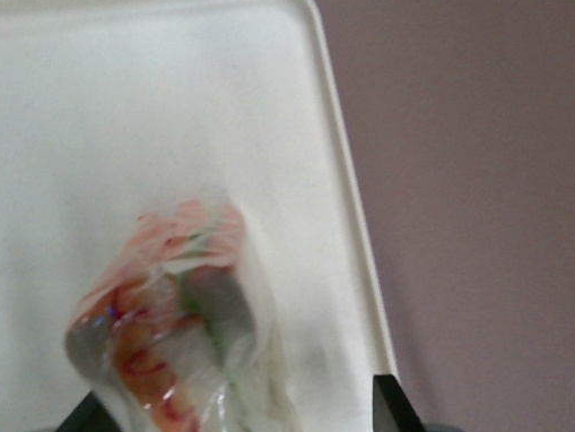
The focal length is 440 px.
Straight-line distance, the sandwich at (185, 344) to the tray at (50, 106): 156 mm.
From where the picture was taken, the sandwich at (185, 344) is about 124 mm away.
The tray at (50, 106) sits 214 mm from the camera.
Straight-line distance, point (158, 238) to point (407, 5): 195 mm.
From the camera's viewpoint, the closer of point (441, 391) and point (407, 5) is point (441, 391).
